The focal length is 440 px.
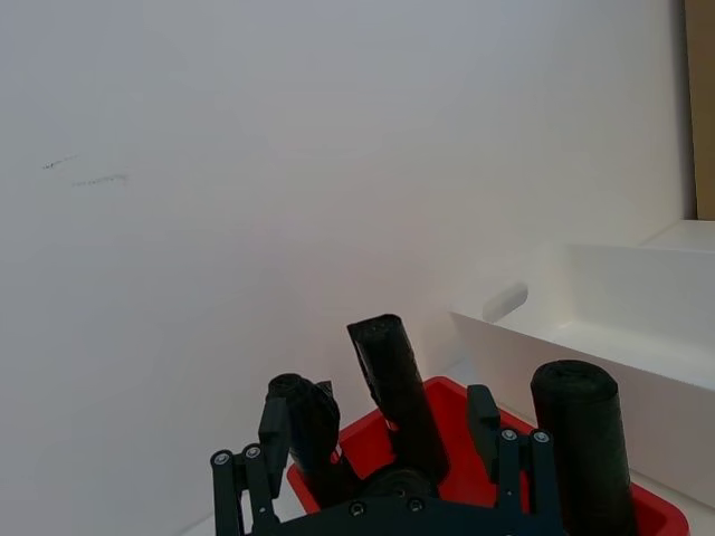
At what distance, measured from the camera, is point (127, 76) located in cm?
37.9

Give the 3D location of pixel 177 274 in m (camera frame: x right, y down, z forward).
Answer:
(-0.174, 0.012, 0.419)

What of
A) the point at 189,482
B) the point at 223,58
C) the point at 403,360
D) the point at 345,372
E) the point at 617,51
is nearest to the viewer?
the point at 403,360

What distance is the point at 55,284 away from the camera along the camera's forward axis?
1.231ft

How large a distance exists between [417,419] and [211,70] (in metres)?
0.370

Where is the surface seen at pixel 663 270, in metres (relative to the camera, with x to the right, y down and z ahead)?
(0.321, 0.010, 0.461)

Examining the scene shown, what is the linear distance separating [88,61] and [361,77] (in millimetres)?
256

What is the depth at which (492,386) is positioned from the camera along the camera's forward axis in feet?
1.562

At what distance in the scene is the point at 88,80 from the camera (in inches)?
14.43

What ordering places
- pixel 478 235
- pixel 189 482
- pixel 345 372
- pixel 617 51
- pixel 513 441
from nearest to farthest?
pixel 513 441 → pixel 189 482 → pixel 345 372 → pixel 478 235 → pixel 617 51

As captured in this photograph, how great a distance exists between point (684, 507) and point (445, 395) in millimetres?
200

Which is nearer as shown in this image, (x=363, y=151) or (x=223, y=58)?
(x=223, y=58)

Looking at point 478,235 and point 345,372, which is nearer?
point 345,372

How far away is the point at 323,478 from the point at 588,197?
0.550m

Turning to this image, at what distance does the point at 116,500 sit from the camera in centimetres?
41.9

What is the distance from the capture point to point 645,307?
1.611ft

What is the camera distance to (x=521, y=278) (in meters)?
0.556

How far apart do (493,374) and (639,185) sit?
45.9 cm

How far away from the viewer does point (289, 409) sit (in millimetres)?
333

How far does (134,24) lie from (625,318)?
593mm

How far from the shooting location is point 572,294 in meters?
0.565

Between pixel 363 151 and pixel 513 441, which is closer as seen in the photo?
pixel 513 441

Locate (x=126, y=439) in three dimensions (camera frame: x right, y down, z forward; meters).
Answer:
(-0.222, 0.170, 0.416)
